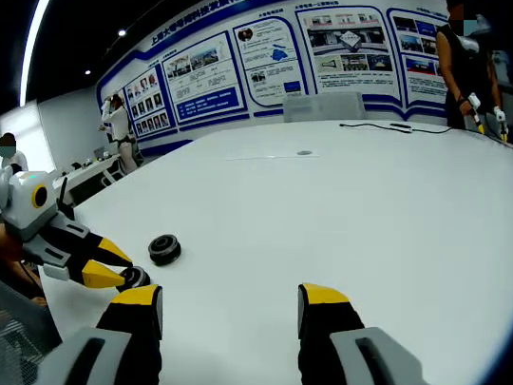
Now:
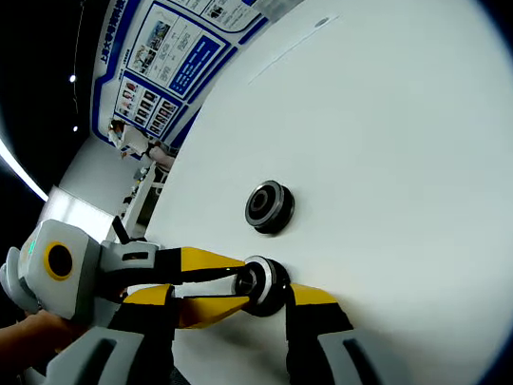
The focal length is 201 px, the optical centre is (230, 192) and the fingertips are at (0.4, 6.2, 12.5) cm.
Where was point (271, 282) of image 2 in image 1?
[139, 283]
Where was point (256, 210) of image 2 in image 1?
[156, 246]
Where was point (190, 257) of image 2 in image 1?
[106, 244]
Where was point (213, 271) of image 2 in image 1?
[114, 256]
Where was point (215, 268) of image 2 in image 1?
[116, 254]
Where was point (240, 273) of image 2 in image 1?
[128, 269]
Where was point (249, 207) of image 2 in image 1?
[154, 242]
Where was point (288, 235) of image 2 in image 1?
[163, 269]
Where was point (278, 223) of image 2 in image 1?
[163, 260]
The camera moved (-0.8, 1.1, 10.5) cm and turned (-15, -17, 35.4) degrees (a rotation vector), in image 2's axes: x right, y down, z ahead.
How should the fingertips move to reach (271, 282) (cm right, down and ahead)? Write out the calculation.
Same point in image 1: (139, 283)
Lens distortion: too large to triangulate
Depth by eye ≈ 11.8 cm
Right of the camera ≈ 2.6 cm
Down from the camera ≈ 5.7 cm
Offset = (right, down, depth) - fingertips = (2.6, 5.7, 11.8) - (0.4, 6.2, 12.5) = (2.2, -0.5, -0.7) cm
Between the fingers? maybe
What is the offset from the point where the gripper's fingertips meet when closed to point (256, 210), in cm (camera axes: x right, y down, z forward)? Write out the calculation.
Same point in image 1: (156, 246)
Lens distortion: too large to triangulate
Depth by eye ≈ 16.2 cm
Right of the camera = (x - centre x) * depth / focal length = (256 - 230) * 16.2 / 201 = 2.1 cm
Down from the camera = (y - centre y) * depth / focal length = (210 - 192) * 16.2 / 201 = 1.5 cm
Offset = (right, down, depth) - fingertips = (2.1, 1.5, 16.2) - (0.4, 6.2, 12.5) = (1.7, -4.7, 3.7) cm
Between the fingers? no
